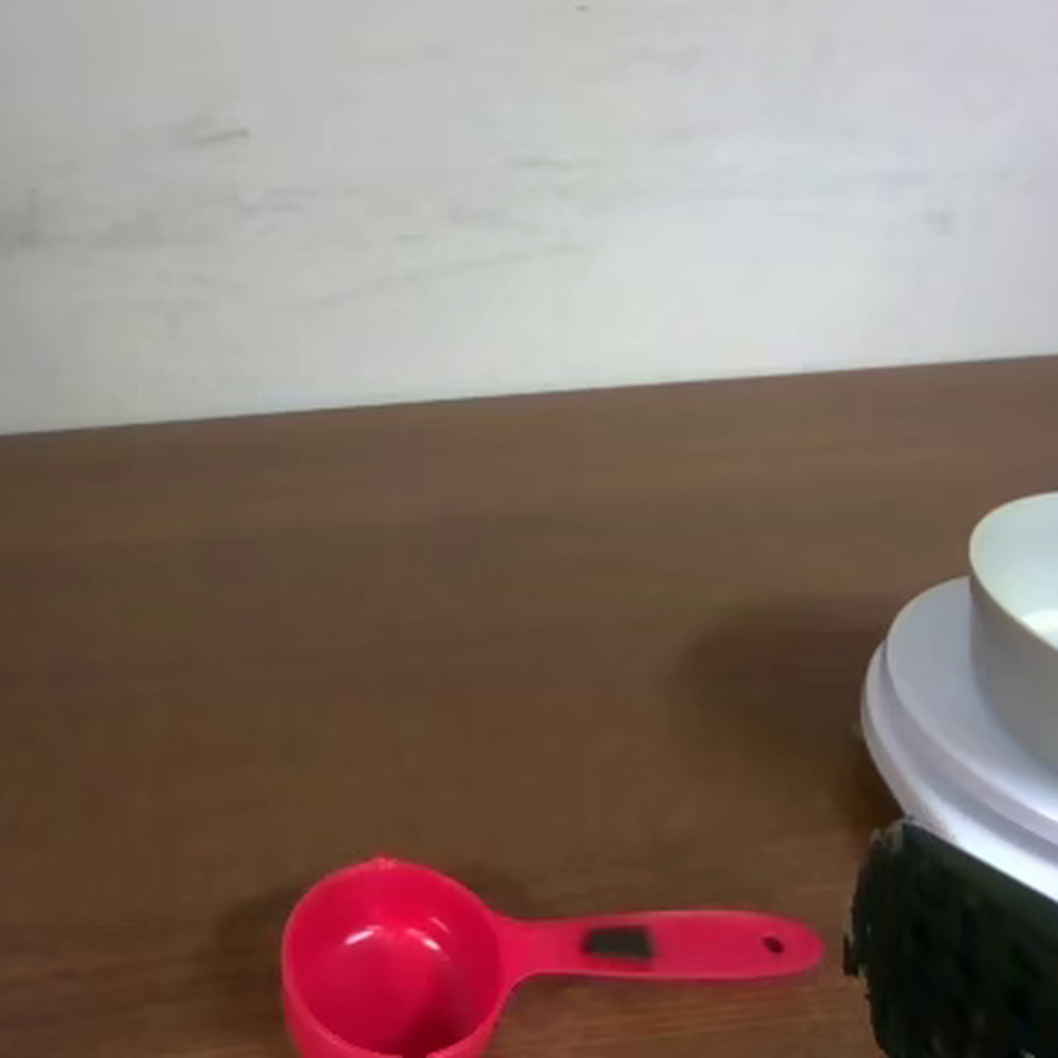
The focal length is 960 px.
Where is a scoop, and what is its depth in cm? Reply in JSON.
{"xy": [409, 959], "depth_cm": 26.3}
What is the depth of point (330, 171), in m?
0.549
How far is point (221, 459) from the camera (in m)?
0.559
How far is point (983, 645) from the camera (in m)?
0.282
